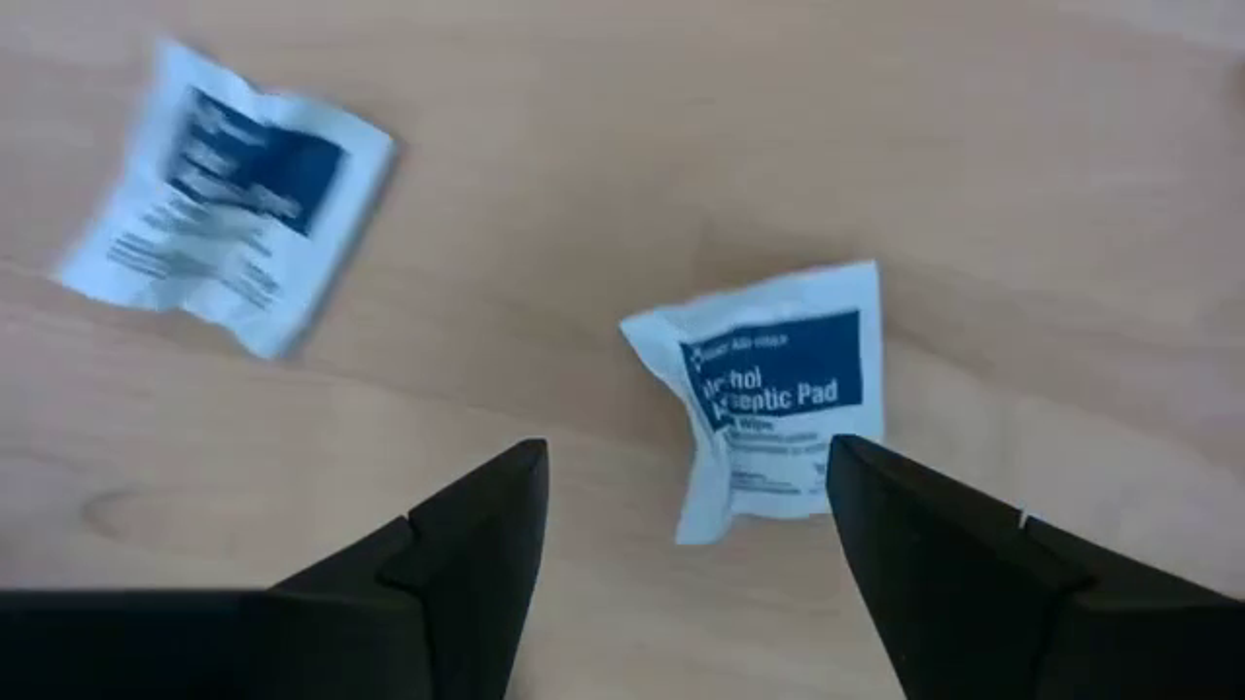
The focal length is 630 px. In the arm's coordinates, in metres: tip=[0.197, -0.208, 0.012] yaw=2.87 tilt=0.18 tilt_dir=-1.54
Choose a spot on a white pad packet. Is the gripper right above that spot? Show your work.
White pad packet: pixel (779, 397)
Where the gripper would land: (682, 432)
Error right in the image ≈ 0.017 m
Error up in the image ≈ 0.009 m
Image right, in the arm's axes = (cos(yaw), sin(yaw)) = (cos(2.87), sin(2.87)) = (-0.963, 0.268)
Image up, in the arm's axes = (-sin(yaw), cos(yaw)) = (-0.268, -0.963)
Move = error right · image right + error up · image up = 0.017 · (-0.963, 0.268) + 0.009 · (-0.268, -0.963) = (-0.019, -0.004) m
New position = tip + move = (0.197, -0.208) + (-0.019, -0.004) = (0.178, -0.212) m
Length of the move = √((-0.019)² + (-0.004)²) = 0.019 m
Lined up (within 0.02 m)? 0.019 < 0.02, so yes
